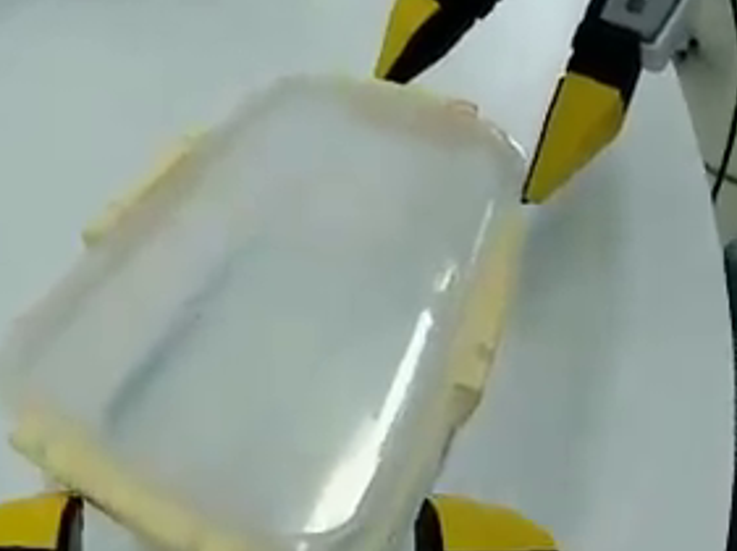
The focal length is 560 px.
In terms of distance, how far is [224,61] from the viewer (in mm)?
365

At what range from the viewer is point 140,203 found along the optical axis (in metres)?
0.15

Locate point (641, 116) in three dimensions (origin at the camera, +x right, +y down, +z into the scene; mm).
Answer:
(211, -112, 371)

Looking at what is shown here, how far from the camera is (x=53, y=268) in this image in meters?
0.22

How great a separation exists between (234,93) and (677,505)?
331mm

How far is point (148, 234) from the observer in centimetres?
15.7

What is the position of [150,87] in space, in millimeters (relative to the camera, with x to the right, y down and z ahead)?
(-142, -126, 334)

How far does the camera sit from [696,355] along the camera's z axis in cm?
22.8

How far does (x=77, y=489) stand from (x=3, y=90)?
36.4 centimetres

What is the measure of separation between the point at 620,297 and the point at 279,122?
0.575 feet

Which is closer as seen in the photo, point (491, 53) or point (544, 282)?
point (544, 282)

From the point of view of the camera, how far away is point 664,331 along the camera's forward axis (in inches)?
9.29

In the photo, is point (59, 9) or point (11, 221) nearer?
point (11, 221)

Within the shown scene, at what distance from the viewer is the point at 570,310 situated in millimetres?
239

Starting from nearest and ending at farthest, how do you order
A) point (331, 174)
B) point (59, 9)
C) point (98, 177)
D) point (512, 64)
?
point (331, 174) < point (98, 177) < point (512, 64) < point (59, 9)

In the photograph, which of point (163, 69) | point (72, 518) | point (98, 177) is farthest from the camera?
point (163, 69)

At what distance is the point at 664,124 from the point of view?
0.37 meters

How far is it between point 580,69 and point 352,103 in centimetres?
8.9

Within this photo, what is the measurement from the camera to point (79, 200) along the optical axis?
0.26 m

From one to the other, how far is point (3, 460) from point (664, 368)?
27.0cm

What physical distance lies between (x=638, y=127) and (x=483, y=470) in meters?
0.29

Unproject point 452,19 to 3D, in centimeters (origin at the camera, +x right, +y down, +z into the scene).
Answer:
(3.7, -9.9, 20.2)

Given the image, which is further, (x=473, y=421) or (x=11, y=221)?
(x=11, y=221)
